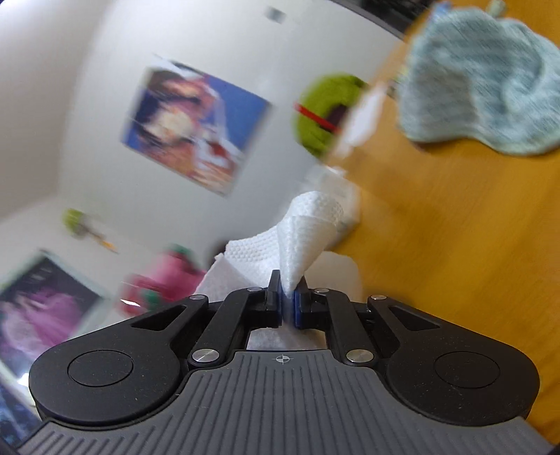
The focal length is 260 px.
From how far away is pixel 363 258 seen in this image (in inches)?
11.43

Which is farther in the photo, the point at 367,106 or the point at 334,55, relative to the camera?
the point at 334,55

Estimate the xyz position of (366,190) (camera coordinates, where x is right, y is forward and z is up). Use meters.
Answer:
(0.119, 0.374, 0.045)

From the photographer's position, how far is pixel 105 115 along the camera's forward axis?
1.552 m

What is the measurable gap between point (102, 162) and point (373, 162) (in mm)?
2110

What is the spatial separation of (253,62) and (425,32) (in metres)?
1.581

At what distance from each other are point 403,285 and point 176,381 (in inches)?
7.80

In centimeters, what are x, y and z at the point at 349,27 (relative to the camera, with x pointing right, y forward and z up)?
(40.6, 130.9, 124.3)

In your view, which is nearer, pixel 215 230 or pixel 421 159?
pixel 421 159

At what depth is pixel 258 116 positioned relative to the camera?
1558 mm

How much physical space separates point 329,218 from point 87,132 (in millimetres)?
2328

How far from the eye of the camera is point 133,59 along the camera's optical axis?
139.6 centimetres

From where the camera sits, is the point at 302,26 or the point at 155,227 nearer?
the point at 302,26

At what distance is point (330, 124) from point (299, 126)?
19.0 cm

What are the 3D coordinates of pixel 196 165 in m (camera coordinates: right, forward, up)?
(-0.614, 1.690, 0.375)

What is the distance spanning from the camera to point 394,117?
1.244ft

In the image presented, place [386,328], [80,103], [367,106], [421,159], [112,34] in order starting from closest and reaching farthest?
[386,328] → [421,159] → [367,106] → [112,34] → [80,103]

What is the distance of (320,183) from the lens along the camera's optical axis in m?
0.378

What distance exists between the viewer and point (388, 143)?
36.3 cm

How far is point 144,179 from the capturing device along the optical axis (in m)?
1.737

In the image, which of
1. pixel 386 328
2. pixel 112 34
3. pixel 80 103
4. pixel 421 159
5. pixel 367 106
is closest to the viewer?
pixel 386 328

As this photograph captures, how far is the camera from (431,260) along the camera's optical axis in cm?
17.9

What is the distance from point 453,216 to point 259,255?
15.1cm
